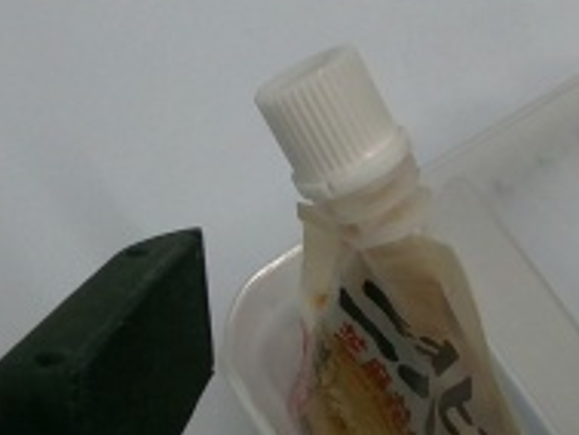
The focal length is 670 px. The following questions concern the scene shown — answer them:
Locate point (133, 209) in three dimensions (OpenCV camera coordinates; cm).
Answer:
(-5.6, -0.3, 26.0)

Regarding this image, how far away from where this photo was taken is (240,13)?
11.52 inches

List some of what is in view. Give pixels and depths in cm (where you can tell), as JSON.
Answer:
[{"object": "spouted pouch", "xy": [415, 393]}, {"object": "white screw cap", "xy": [329, 124], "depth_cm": 9.3}]

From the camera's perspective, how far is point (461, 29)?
298 millimetres

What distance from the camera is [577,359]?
249mm

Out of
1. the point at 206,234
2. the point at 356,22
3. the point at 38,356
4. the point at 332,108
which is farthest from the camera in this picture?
the point at 356,22

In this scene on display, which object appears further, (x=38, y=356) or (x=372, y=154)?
(x=372, y=154)

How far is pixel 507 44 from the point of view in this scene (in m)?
0.297

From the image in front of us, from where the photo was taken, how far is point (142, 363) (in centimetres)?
8.0

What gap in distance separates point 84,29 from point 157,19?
1.13 inches

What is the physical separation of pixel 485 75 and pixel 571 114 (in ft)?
0.139

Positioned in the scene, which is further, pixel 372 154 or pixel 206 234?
pixel 206 234

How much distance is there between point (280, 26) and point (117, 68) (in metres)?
0.069

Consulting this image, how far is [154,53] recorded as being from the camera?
0.283 meters

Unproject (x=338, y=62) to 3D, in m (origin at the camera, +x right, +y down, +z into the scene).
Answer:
(0.007, -0.022, 0.093)

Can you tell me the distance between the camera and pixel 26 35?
0.928 ft

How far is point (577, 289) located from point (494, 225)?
43 millimetres

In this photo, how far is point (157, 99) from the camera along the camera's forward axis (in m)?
0.276
